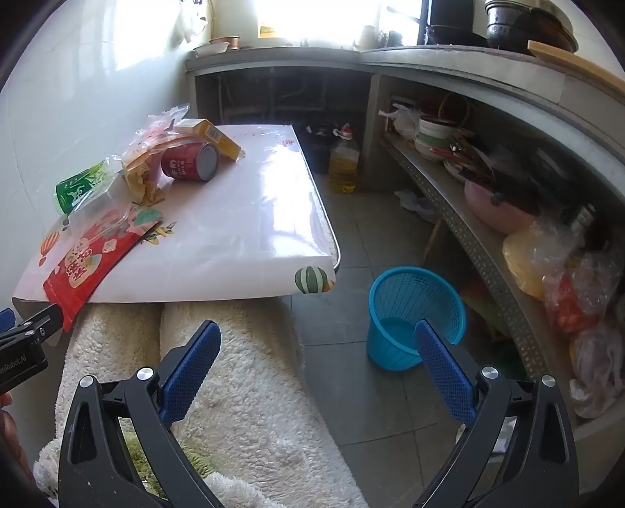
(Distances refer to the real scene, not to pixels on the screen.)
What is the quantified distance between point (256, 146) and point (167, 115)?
0.224m

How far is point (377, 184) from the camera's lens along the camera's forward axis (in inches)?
49.95

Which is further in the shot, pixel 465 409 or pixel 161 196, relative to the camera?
pixel 161 196

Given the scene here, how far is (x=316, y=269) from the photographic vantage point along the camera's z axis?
9.33 inches

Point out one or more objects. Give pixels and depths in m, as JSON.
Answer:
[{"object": "blue basket", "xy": [414, 313], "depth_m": 0.673}]

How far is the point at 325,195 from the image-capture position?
1241mm

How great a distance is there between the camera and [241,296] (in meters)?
0.210

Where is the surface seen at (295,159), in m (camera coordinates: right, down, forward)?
(-0.048, -0.186, 0.434)

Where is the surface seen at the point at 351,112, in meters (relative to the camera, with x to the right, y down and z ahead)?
(0.214, -0.983, 1.428)

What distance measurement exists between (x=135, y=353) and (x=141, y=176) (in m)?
0.269

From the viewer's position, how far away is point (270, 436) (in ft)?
0.491

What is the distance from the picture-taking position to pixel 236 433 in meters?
0.142

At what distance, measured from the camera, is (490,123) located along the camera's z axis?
78.1 cm

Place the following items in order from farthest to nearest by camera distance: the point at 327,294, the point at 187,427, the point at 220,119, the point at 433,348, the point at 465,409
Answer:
1. the point at 220,119
2. the point at 327,294
3. the point at 187,427
4. the point at 433,348
5. the point at 465,409

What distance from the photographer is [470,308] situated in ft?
2.143

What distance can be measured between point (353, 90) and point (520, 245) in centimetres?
142.7

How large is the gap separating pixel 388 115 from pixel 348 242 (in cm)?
59.0

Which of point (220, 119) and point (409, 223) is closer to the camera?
point (409, 223)
